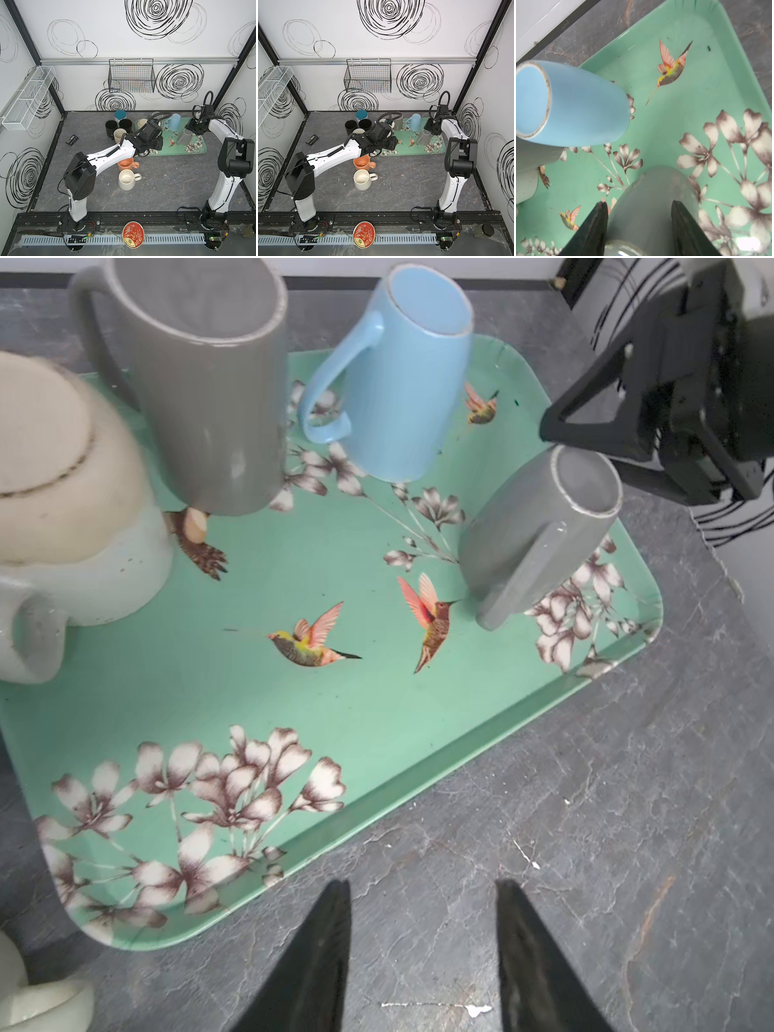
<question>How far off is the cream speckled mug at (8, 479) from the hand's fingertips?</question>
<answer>20 cm</answer>
